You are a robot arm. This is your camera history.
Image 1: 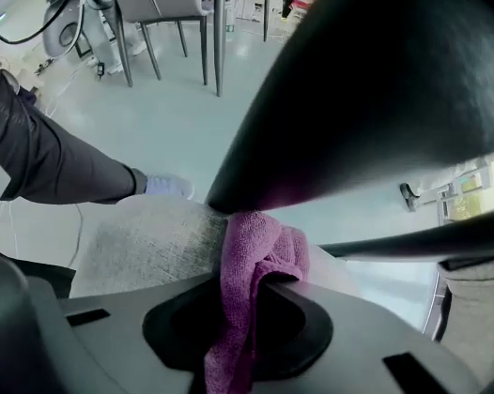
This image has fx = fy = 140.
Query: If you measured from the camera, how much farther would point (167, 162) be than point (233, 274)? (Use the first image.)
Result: 47.9 cm
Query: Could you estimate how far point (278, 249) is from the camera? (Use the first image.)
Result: 9.7 cm
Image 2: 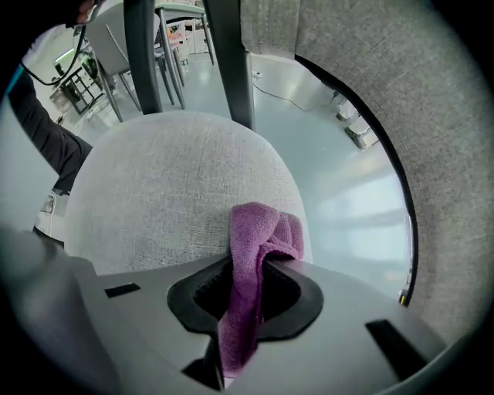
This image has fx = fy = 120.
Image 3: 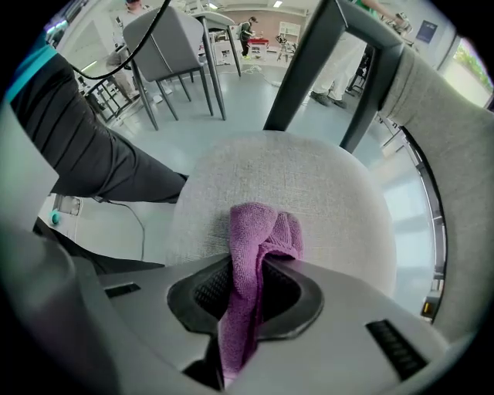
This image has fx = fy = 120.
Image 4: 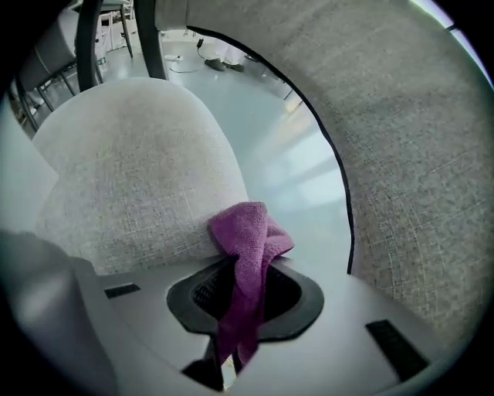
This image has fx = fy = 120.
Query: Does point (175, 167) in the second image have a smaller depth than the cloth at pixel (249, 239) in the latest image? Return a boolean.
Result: false
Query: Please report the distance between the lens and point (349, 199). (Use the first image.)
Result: 68.0 cm
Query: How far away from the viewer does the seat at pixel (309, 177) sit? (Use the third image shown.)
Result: 13.8 cm
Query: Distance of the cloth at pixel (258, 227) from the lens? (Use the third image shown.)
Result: 9.2 cm
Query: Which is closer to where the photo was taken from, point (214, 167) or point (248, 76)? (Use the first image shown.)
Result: point (214, 167)
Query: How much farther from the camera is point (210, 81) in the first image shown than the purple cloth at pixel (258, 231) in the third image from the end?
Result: 62.5 cm
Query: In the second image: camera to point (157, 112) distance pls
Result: 13.9 cm
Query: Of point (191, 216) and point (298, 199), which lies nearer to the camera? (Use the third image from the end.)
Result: point (191, 216)
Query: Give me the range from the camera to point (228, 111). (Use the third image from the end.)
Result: 73.6 cm
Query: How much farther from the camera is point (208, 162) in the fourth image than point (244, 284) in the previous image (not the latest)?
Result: 5.1 cm
